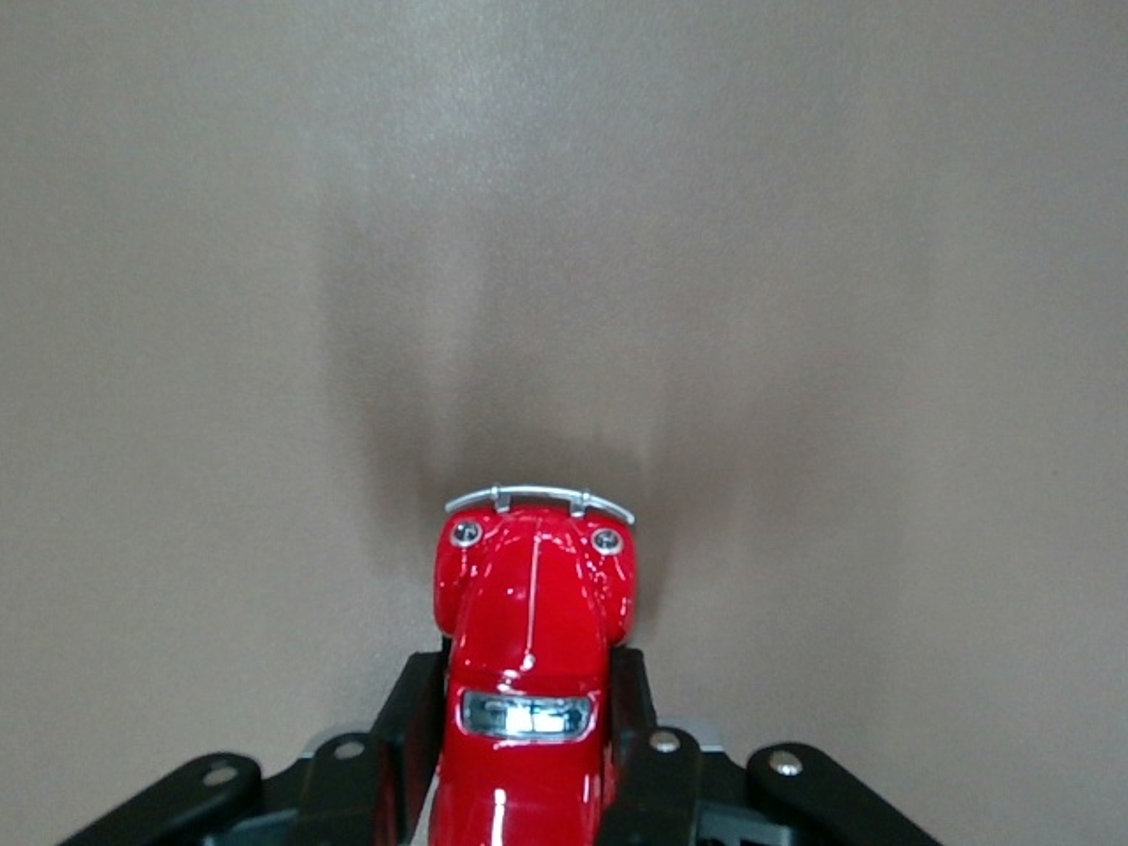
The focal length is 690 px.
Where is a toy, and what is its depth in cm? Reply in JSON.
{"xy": [534, 705], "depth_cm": 12.9}
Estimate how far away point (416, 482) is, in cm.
15.9
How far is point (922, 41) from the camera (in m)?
0.15
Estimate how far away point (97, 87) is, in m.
0.14
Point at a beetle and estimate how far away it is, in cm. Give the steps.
Location: (534, 559)
Opposite edges: (449, 664), (609, 667)
Apparent span = √((609 − 449)² + (667 − 664)²) = 160 px
True span ≈ 3.1 cm
Depth = focal length × true span / apparent span = 690 × 3.1 / 160 = 13.4 cm
